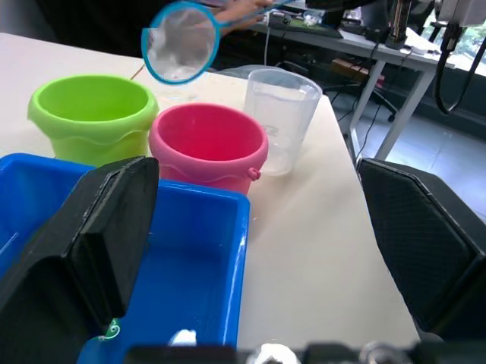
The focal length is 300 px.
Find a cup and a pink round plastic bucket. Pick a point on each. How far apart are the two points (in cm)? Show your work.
Cup: pixel (282, 98), depth ≈ 32.9 cm
Pink round plastic bucket: pixel (206, 144), depth ≈ 33.9 cm
Gap in the image plane ≈ 9.8 cm
Depth gap = 33.9 − 32.9 = 1.0 cm
Straight-line distance = √(gap in the image plane² + depth gap²) = √(9.8² + 1.0²) = 9.9 cm
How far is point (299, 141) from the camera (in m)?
0.384
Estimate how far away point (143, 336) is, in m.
0.203
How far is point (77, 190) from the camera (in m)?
0.067
